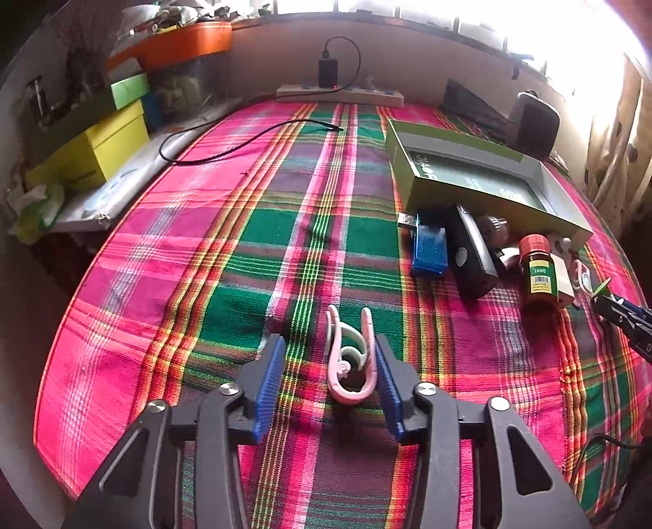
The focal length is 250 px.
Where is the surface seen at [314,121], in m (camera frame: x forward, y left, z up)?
(0.310, 0.016, 0.222)

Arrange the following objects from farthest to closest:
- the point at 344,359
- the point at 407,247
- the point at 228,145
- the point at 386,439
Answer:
the point at 228,145 > the point at 407,247 > the point at 344,359 > the point at 386,439

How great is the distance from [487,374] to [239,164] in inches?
11.36

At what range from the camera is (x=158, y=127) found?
375 millimetres

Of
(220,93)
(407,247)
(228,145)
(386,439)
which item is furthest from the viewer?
(220,93)

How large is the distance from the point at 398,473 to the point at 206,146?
1.263 ft

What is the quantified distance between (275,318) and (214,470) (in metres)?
0.097

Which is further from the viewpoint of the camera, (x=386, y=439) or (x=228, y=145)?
(x=228, y=145)

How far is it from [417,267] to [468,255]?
0.036 m

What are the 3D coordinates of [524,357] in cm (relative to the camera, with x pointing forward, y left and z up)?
(11.9, -12.9, -5.2)

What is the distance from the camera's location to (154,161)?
0.275m

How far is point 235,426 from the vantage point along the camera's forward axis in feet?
0.213

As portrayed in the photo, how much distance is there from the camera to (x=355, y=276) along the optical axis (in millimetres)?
155

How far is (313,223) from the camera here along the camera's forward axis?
18.4 centimetres

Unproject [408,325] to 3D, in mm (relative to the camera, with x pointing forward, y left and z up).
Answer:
(136, -47, -28)

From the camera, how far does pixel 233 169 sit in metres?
0.236

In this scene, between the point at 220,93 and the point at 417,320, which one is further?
the point at 220,93

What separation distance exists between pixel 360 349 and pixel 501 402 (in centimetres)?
7.5

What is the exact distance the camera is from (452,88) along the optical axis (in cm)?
41.2

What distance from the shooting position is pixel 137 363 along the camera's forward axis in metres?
0.113

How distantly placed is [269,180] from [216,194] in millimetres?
52

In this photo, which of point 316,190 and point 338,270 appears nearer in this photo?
point 338,270

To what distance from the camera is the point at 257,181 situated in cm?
22.0
